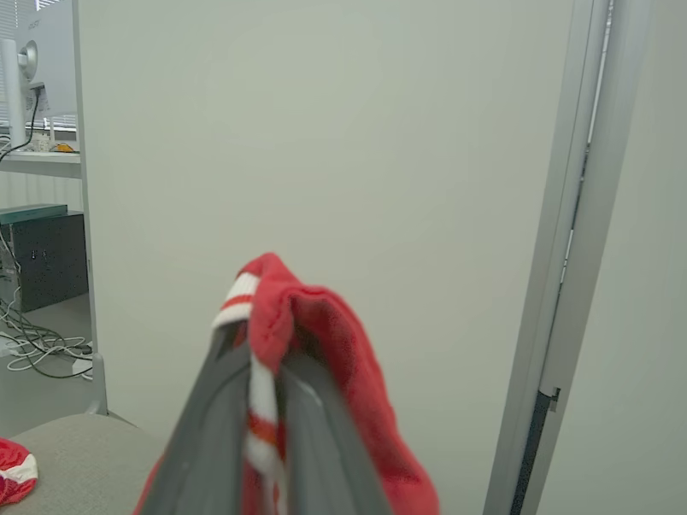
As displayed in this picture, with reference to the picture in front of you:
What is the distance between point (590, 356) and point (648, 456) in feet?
0.444

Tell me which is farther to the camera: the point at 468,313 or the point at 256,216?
the point at 256,216

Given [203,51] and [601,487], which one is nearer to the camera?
[601,487]

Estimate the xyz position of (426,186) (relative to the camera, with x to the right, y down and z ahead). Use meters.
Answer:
(0.113, -0.099, 0.618)

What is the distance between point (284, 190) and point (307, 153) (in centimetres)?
7.5

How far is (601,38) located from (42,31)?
5.079ft

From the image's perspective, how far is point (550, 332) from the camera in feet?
1.918

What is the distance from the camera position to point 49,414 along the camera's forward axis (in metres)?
1.124

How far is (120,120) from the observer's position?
35.16 inches

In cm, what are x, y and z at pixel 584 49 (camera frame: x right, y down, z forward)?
(27.0, -23.6, 52.4)

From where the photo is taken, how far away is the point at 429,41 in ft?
1.940

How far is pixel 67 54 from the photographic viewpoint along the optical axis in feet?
3.966

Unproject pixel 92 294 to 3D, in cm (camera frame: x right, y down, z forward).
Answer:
(-66.8, 9.6, 102.8)

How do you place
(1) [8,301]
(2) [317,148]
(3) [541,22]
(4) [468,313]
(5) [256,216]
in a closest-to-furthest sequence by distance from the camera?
(3) [541,22] → (4) [468,313] → (2) [317,148] → (5) [256,216] → (1) [8,301]

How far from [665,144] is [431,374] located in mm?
393

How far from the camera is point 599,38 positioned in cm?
51.7

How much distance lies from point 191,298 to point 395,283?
45.2 cm

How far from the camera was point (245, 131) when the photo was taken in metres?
0.743

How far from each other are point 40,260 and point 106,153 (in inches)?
53.94

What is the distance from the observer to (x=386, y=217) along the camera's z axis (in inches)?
25.56

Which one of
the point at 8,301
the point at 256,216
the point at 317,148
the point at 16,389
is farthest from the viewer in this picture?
the point at 8,301

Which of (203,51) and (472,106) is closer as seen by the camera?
(472,106)

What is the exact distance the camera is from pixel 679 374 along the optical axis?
52.1 centimetres
